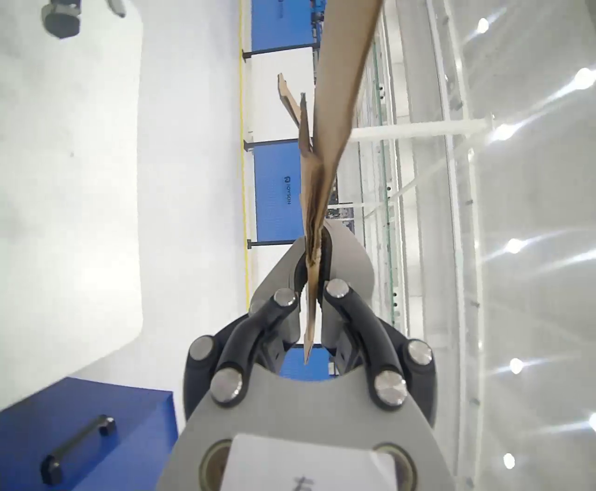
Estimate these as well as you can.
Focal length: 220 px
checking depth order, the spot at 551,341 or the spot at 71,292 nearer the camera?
spot at 71,292
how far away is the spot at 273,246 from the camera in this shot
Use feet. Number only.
10.7
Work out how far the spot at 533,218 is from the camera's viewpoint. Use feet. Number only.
10.0
